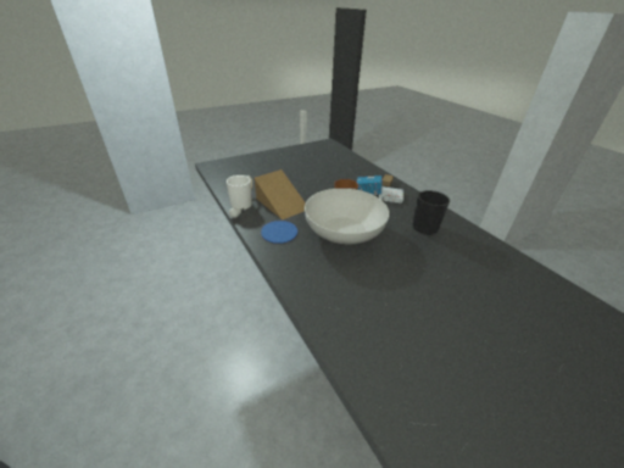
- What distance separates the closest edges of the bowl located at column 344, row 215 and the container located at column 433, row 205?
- ~0.088m.
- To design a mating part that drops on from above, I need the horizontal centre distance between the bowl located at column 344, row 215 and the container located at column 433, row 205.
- ~0.244m.
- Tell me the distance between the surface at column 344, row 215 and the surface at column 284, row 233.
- ~0.196m.
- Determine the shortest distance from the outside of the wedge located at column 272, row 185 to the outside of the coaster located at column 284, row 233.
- ~0.012m.
